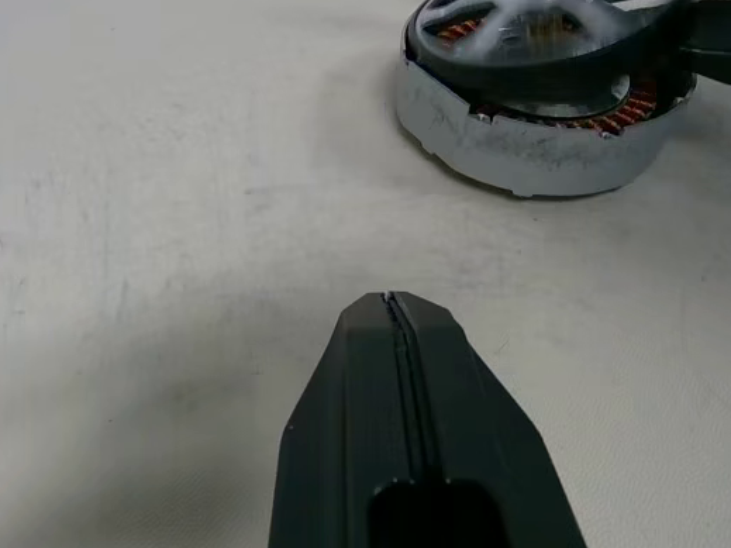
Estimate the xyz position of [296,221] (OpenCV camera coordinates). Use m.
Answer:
(-0.021, -0.015, 0.164)

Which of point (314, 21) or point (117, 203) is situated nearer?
point (117, 203)

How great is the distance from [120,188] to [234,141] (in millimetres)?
40

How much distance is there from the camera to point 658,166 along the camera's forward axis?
0.186m

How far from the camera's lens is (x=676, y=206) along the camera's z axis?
0.575ft

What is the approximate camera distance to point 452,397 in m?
0.068

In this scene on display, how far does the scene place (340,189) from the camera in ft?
0.570

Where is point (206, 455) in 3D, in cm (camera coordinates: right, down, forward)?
(-3.4, 3.9, 11.9)

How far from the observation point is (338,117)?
197mm

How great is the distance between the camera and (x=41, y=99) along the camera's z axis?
196 millimetres

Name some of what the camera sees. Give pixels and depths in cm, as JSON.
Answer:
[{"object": "motor housing", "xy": [533, 137], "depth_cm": 15.7}, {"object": "shiny spoked rotor", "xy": [554, 10], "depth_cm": 16.3}]

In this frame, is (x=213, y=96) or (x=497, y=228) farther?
(x=213, y=96)

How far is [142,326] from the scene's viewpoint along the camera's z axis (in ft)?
0.455

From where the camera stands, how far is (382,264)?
0.156 metres

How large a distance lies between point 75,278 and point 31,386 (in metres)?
0.032

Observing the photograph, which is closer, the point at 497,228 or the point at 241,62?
the point at 497,228

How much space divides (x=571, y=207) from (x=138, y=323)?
129 mm

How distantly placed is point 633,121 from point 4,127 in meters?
0.203
